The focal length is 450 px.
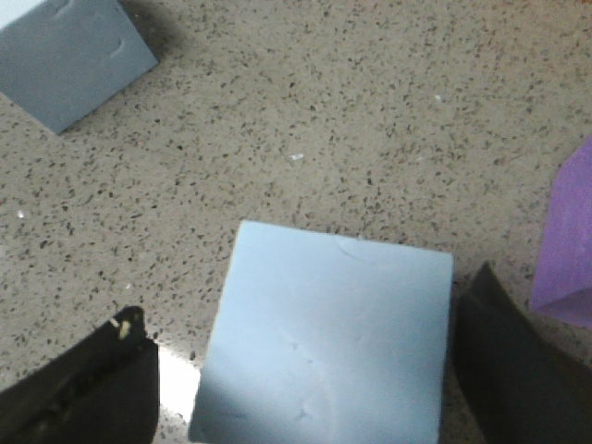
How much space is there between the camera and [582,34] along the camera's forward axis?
20.6 centimetres

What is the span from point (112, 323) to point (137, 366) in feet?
0.039

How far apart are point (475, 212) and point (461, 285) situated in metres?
0.031

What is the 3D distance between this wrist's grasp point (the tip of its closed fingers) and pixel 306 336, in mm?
3

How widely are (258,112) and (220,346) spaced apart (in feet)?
0.404

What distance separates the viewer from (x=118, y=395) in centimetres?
9.7

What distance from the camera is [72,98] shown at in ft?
0.698

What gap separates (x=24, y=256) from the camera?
0.663ft

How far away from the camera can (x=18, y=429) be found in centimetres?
6.7

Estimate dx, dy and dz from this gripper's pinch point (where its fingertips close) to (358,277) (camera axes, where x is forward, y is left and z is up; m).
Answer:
(0.007, -0.015, 0.014)

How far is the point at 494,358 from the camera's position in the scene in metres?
0.095

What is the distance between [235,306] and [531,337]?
0.071m

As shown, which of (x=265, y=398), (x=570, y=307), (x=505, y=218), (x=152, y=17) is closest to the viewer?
(x=265, y=398)

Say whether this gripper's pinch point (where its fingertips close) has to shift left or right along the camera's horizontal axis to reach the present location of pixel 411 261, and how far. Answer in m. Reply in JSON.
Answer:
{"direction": "right", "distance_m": 0.029}

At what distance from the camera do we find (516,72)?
0.203 m

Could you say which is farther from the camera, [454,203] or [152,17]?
[152,17]

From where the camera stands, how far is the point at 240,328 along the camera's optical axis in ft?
0.401

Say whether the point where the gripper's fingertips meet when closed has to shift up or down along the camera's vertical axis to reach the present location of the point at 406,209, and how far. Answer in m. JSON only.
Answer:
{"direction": "up", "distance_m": 0.033}

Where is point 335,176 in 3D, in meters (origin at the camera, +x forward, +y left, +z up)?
(0.197, -0.018, 0.015)

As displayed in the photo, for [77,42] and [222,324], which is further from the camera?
[77,42]

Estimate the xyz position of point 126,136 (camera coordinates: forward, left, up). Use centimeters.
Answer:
(21.8, 7.9, 3.6)

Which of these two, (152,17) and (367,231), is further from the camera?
(152,17)

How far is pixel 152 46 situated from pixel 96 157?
65 millimetres

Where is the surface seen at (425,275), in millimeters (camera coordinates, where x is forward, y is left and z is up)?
(121, -35, -17)

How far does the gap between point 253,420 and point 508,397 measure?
0.059 m

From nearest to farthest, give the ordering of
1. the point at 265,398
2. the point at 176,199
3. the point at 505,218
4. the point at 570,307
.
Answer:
1. the point at 265,398
2. the point at 570,307
3. the point at 505,218
4. the point at 176,199

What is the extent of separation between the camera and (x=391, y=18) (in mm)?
222
